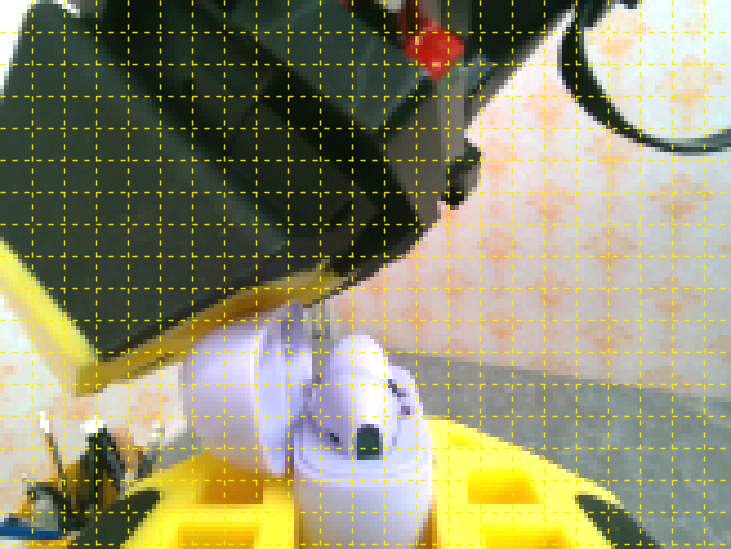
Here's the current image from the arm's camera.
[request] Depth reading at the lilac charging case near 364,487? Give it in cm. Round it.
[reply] It's 5 cm away.
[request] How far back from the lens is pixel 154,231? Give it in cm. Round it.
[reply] 6 cm, roughly.
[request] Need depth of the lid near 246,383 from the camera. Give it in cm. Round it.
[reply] That's 6 cm.
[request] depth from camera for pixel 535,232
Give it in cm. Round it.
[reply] Roughly 61 cm.
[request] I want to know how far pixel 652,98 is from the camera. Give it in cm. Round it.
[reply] That's 49 cm.
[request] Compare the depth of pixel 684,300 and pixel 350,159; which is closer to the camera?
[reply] Pixel 350,159, I think.
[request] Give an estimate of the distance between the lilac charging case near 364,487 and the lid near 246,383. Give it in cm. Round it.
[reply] approx 2 cm
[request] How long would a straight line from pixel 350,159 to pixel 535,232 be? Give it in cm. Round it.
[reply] It's about 60 cm.
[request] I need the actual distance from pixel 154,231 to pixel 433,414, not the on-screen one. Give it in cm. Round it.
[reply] Roughly 53 cm in a straight line.
